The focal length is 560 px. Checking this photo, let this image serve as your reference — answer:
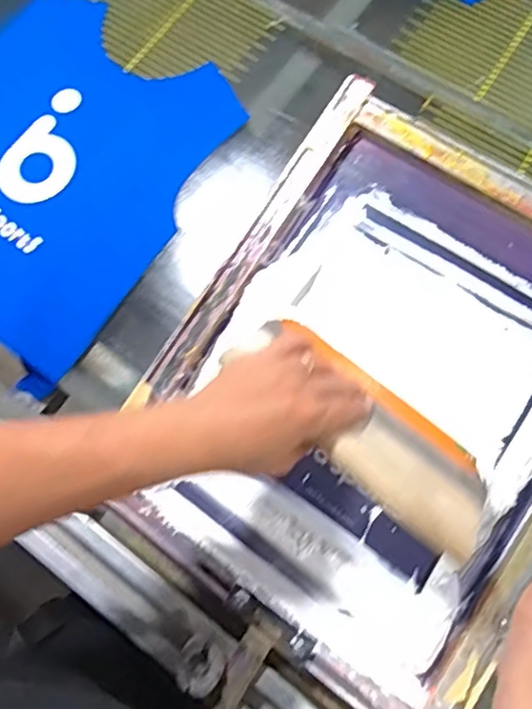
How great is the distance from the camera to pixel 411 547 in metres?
0.540

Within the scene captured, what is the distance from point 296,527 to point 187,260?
0.988ft

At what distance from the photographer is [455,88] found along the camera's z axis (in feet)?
2.140

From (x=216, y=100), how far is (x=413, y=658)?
2.100ft

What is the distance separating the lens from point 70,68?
69.6cm

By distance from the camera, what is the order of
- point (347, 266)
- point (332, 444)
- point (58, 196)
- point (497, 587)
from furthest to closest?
point (58, 196) → point (347, 266) → point (497, 587) → point (332, 444)

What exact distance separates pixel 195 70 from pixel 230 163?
14.2 centimetres

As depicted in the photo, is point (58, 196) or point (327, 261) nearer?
point (327, 261)

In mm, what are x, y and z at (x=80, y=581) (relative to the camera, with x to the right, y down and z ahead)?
(-167, 201, 567)

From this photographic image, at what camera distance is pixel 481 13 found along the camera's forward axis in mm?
662

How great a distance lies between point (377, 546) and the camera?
54.7cm

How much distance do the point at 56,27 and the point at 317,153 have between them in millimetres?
442

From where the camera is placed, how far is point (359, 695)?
515mm

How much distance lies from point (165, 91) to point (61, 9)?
0.689 ft

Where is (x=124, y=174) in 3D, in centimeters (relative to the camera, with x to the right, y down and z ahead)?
(-18.1, -23.1, 70.0)

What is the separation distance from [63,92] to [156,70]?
12.2 centimetres

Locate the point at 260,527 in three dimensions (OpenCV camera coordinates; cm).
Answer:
(-0.3, 15.7, 56.0)

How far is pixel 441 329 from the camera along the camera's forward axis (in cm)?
54.5

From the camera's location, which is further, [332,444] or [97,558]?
[97,558]

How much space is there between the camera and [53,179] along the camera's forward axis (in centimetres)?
67.9

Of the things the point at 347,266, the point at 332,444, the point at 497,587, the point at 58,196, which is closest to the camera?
the point at 332,444

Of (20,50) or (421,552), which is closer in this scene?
(421,552)

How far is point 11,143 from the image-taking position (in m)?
0.696
